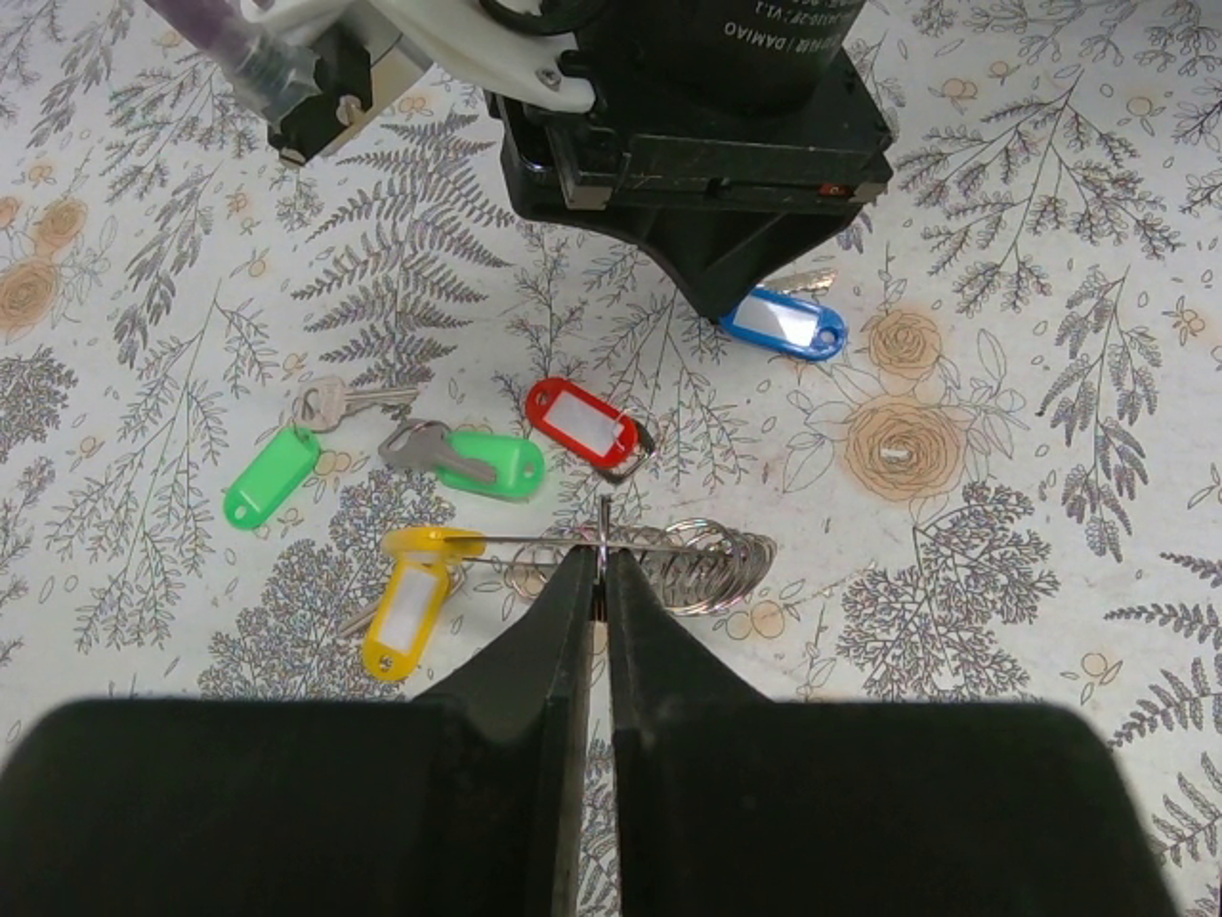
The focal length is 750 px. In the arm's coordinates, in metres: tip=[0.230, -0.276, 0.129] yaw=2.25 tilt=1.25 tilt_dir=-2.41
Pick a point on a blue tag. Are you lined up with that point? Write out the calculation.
Blue tag: pixel (783, 323)
Where the gripper would land if lowered vertically: (658, 642)
Error right in the picture ~ 0.052 m
Error up in the picture ~ 0.115 m
Picture right, in the arm's axes = (cos(yaw), sin(yaw)) = (cos(2.25), sin(2.25)) = (-0.628, 0.778)
Picture up, in the arm's axes = (-sin(yaw), cos(yaw)) = (-0.778, -0.628)
Move = error right * picture right + error up * picture up = 0.052 * (-0.628, 0.778) + 0.115 * (-0.778, -0.628) = (-0.122, -0.032) m
Target = tip + move = (0.230, -0.276) + (-0.122, -0.032) = (0.108, -0.308) m
Distance to move = sqrt((-0.122)**2 + (-0.032)**2) = 0.126 m
Lined up (within 0.02 m)? 0.126 >= 0.02, so no
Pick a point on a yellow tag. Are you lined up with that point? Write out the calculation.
Yellow tag: pixel (409, 610)
Where the gripper would land if lowered vertically: (658, 642)
Error right in the picture ~ -0.090 m
Error up in the picture ~ 0.013 m
Picture right, in the arm's axes = (cos(yaw), sin(yaw)) = (cos(2.25), sin(2.25)) = (-0.628, 0.778)
Picture up, in the arm's axes = (-sin(yaw), cos(yaw)) = (-0.778, -0.628)
Move = error right * picture right + error up * picture up = -0.090 * (-0.628, 0.778) + 0.013 * (-0.778, -0.628) = (0.046, -0.078) m
Target = tip + move = (0.230, -0.276) + (0.046, -0.078) = (0.276, -0.354) m
Distance to move = sqrt(0.046**2 + (-0.078)**2) = 0.091 m
Lined up (within 0.02 m)? 0.091 >= 0.02, so no
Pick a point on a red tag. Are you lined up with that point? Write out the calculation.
Red tag: pixel (592, 428)
Where the gripper would land if lowered vertically: (658, 642)
Error right in the picture ~ -0.021 m
Error up in the picture ~ 0.079 m
Picture right, in the arm's axes = (cos(yaw), sin(yaw)) = (cos(2.25), sin(2.25)) = (-0.628, 0.778)
Picture up, in the arm's axes = (-sin(yaw), cos(yaw)) = (-0.778, -0.628)
Move = error right * picture right + error up * picture up = -0.021 * (-0.628, 0.778) + 0.079 * (-0.778, -0.628) = (-0.048, -0.066) m
Target = tip + move = (0.230, -0.276) + (-0.048, -0.066) = (0.182, -0.342) m
Distance to move = sqrt((-0.048)**2 + (-0.066)**2) = 0.082 m
Lined up (within 0.02 m)? 0.082 >= 0.02, so no
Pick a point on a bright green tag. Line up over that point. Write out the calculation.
Bright green tag: pixel (287, 459)
Where the gripper would land if lowered vertically: (658, 642)
Error right in the picture ~ -0.147 m
Error up in the picture ~ 0.075 m
Picture right, in the arm's axes = (cos(yaw), sin(yaw)) = (cos(2.25), sin(2.25)) = (-0.628, 0.778)
Picture up, in the arm's axes = (-sin(yaw), cos(yaw)) = (-0.778, -0.628)
Move = error right * picture right + error up * picture up = -0.147 * (-0.628, 0.778) + 0.075 * (-0.778, -0.628) = (0.034, -0.161) m
Target = tip + move = (0.230, -0.276) + (0.034, -0.161) = (0.264, -0.437) m
Distance to move = sqrt(0.034**2 + (-0.161)**2) = 0.165 m
Lined up before moving (within 0.02 m)? 0.165 >= 0.02, so no
